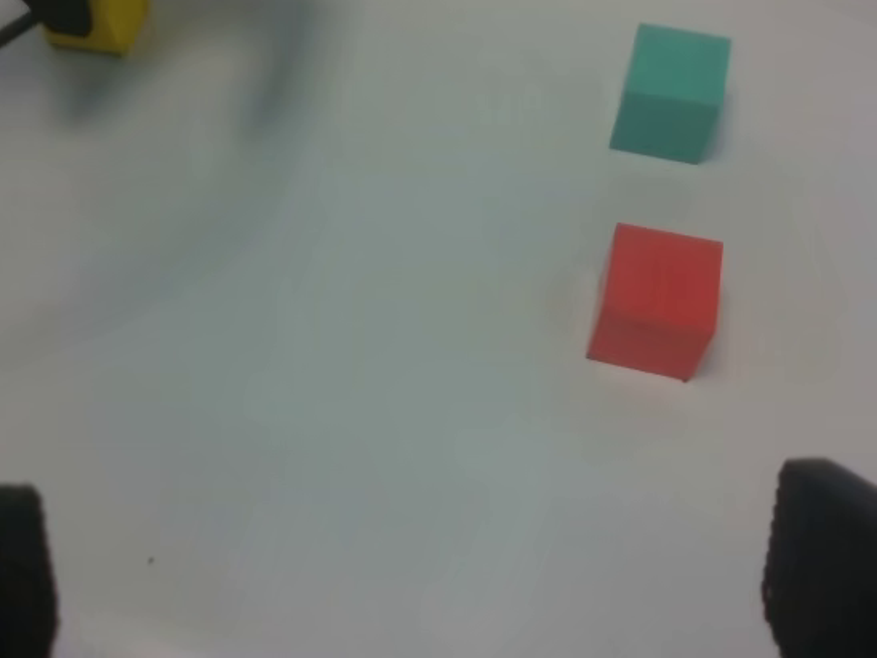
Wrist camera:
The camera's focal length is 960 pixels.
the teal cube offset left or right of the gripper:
Right 127 mm
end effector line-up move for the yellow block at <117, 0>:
Left 118 mm, up 21 mm
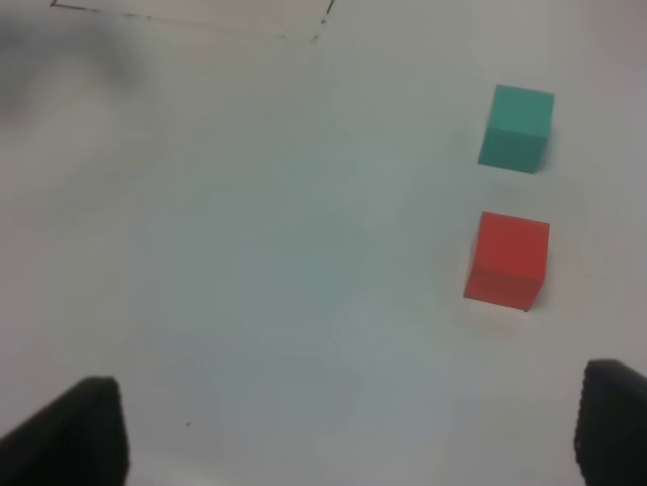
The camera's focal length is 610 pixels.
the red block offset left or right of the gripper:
Right 105 mm
